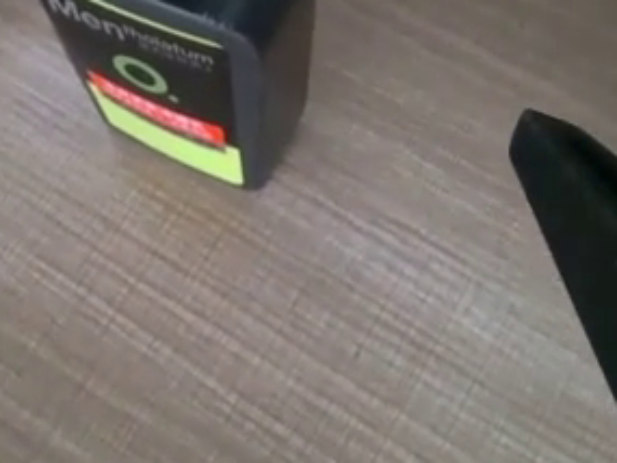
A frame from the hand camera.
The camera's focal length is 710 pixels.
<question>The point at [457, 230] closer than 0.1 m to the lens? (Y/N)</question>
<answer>N</answer>
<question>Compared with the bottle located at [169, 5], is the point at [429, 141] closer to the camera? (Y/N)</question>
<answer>N</answer>
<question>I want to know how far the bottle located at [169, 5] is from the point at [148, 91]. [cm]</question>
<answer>4.6 cm</answer>
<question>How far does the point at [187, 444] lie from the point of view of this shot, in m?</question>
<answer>0.209 m</answer>
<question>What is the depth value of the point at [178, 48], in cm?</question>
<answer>14.5 cm</answer>
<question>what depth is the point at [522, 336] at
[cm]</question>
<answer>22.2 cm</answer>
